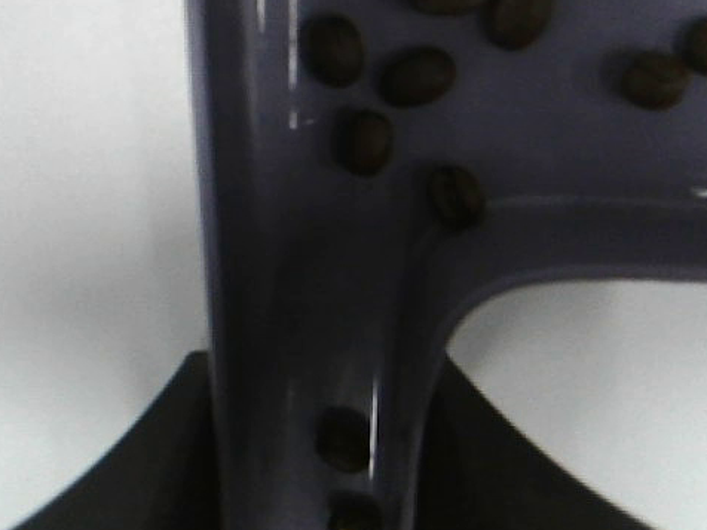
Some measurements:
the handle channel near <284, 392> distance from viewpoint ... 13cm
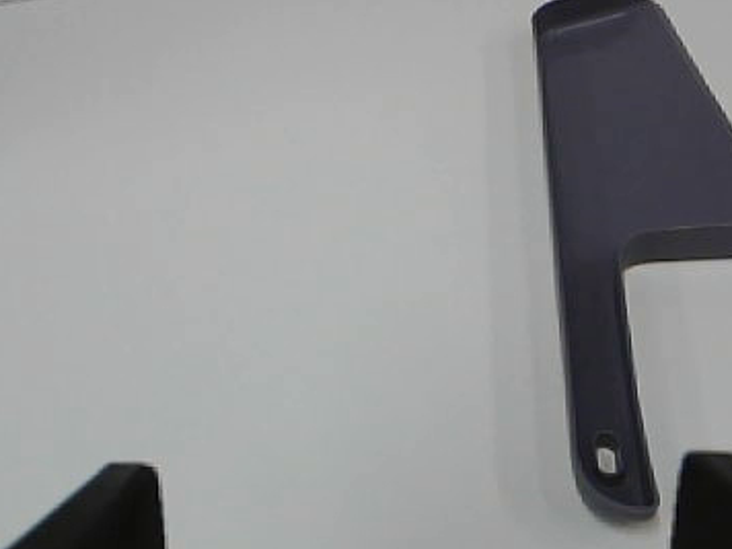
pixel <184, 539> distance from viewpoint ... 40cm
